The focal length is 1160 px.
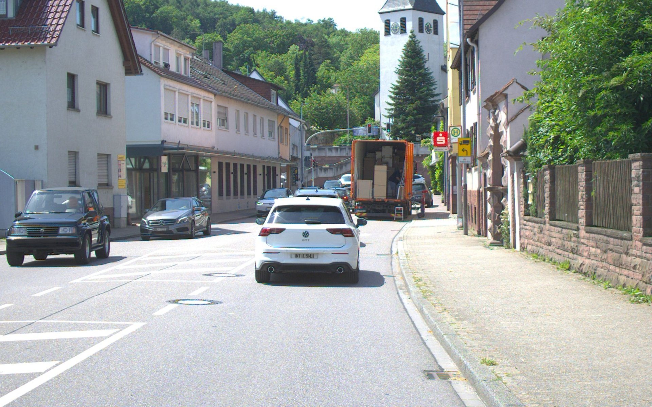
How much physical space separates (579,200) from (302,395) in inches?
494

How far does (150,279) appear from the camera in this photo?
19676mm

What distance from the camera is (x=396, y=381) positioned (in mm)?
9672

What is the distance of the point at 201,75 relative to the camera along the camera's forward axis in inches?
2506

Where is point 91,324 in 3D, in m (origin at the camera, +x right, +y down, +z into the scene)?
(-2.64, 1.42, 13.25)

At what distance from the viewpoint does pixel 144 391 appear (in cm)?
911

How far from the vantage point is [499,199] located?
33.8 metres

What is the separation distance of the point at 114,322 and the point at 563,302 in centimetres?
575

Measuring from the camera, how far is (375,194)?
187 feet

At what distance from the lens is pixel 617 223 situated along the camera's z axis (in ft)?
57.2

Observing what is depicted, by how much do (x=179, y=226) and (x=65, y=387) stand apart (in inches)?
1211

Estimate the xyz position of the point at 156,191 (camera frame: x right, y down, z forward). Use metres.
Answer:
(-8.44, -0.41, 58.52)

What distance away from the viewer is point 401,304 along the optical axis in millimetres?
16336

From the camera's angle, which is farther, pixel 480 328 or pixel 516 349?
pixel 480 328

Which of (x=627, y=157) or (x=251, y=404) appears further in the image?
(x=627, y=157)

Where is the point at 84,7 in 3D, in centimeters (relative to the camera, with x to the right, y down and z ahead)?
(-911, -726, 4422)

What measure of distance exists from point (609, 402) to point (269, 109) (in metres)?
70.6

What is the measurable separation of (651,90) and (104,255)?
12776mm

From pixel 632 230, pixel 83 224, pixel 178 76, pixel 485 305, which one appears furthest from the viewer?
pixel 178 76

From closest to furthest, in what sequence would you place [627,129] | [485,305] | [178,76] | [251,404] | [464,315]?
[251,404] < [464,315] < [485,305] < [627,129] < [178,76]

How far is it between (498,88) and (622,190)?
19860 mm

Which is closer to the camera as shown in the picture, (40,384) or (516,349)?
(40,384)

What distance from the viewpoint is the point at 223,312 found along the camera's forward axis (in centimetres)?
1484
